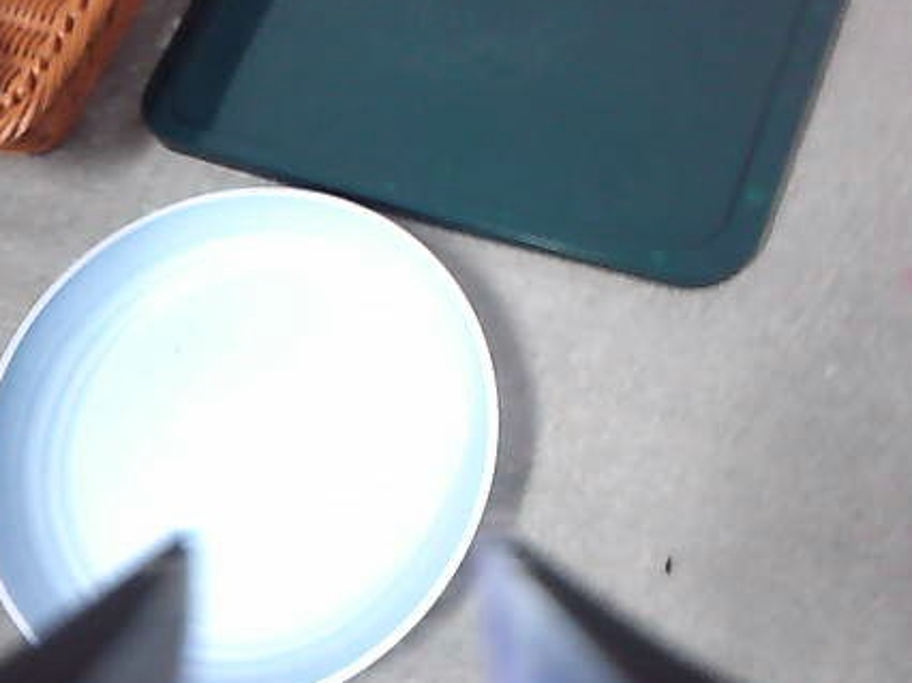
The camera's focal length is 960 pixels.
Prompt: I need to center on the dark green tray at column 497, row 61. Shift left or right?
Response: right

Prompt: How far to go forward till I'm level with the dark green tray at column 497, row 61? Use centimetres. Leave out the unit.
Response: 32

